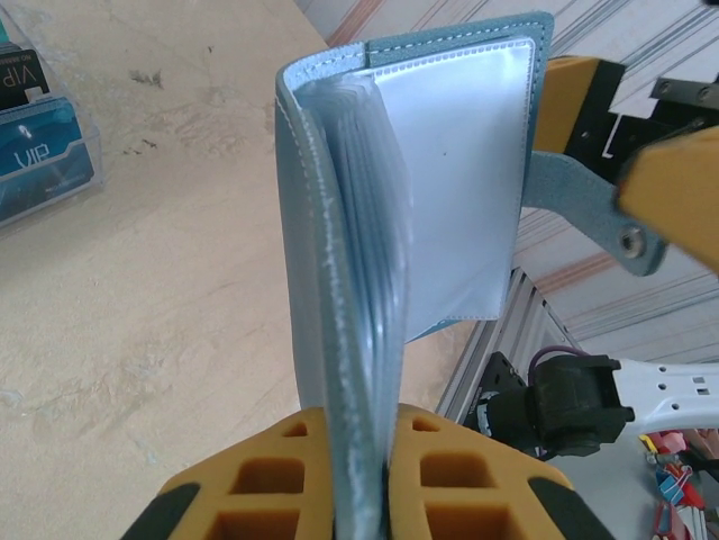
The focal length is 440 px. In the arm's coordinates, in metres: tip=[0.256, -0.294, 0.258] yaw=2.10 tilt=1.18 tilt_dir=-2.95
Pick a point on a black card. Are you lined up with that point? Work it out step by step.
Black card: at (20, 70)
Spot straight below the gripper: (96, 511)
Gap right in the picture ~ -0.131 m
Gap up in the picture ~ 0.230 m
Picture right, in the arm's axes = (cos(yaw), sin(yaw)) = (cos(2.10), sin(2.10)) = (-0.505, 0.863)
Picture up, in the arm's axes = (-sin(yaw), cos(yaw)) = (-0.863, -0.505)
Move = gap right * picture right + gap up * picture up = -0.131 * (-0.505, 0.863) + 0.230 * (-0.863, -0.505) = (-0.132, -0.229) m
New position = tip + move = (0.256, -0.294) + (-0.132, -0.229) = (0.124, -0.523) m
Length of the move = sqrt((-0.132)**2 + (-0.229)**2) = 0.264 m
Lined up (within 0.02 m)? 0.264 >= 0.02, so no
